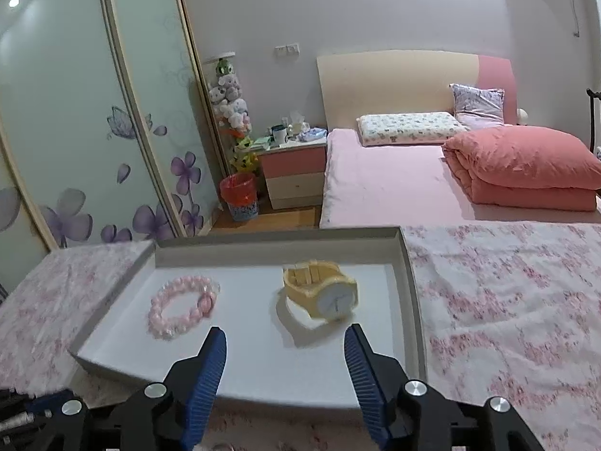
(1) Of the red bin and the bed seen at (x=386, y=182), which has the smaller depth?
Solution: bed
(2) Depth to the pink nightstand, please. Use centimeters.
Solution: 191
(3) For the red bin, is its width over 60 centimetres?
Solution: nope
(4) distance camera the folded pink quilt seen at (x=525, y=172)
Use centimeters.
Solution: 76
